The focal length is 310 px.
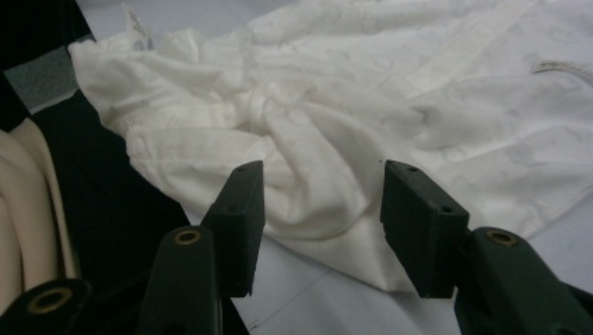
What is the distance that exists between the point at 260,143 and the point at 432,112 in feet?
0.354

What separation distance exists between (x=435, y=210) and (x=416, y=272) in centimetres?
1.9

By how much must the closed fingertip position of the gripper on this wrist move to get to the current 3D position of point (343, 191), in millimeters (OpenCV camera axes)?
(11, 4, 14)

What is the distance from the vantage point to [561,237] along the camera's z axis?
146mm

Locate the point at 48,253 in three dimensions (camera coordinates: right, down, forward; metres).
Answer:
(-0.167, 0.058, 0.203)

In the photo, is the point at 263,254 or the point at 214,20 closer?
the point at 263,254

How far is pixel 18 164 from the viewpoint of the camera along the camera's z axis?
25.0 centimetres

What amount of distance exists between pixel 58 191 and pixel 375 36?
29.1 centimetres

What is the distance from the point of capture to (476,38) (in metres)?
0.222

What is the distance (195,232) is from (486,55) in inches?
9.15

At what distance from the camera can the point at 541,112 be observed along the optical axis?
18.4cm

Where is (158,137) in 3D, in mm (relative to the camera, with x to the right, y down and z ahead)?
(-74, -16, 165)

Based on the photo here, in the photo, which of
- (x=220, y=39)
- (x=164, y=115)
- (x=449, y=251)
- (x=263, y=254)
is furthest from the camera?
(x=220, y=39)

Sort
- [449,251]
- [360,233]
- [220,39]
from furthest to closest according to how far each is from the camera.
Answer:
[220,39]
[360,233]
[449,251]

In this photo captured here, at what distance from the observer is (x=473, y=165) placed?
0.554 feet

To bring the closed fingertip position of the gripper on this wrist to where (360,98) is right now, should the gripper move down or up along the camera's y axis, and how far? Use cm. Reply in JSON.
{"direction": "up", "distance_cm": 4.5}

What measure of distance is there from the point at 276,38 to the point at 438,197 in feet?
0.657

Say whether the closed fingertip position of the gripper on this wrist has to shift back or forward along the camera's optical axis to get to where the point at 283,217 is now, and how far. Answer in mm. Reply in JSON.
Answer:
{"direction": "forward", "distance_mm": 27}

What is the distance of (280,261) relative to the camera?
149 mm

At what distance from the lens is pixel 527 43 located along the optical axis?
8.46 inches

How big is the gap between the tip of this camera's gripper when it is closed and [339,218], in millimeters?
30

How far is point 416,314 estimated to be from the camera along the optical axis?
0.133 metres

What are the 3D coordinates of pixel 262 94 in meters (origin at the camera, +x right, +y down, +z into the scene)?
(-0.019, -0.042, 0.174)

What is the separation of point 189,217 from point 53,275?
0.118 meters

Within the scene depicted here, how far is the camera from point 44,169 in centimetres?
27.3

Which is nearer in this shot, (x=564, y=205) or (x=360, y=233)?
(x=360, y=233)

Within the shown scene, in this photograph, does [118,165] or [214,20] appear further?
[118,165]
